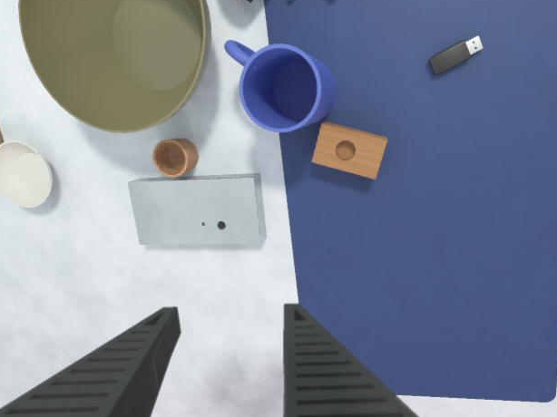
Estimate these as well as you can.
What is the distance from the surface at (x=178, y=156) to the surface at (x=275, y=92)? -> 13.3 centimeters.
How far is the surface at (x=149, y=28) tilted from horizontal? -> 0 degrees.
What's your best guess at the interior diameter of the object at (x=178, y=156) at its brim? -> 3.5 centimeters.
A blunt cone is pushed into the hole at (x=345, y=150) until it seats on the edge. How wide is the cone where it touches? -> 1.9 centimeters.
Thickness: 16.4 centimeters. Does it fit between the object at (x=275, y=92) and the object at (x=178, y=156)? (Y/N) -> N.
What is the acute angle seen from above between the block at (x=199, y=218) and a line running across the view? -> 5 degrees.
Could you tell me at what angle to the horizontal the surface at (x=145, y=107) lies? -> 57 degrees.
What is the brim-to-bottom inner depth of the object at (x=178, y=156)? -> 2.5 centimeters.
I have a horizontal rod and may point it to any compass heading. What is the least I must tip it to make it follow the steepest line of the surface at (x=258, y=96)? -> 90 degrees.
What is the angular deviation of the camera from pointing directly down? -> 21 degrees.
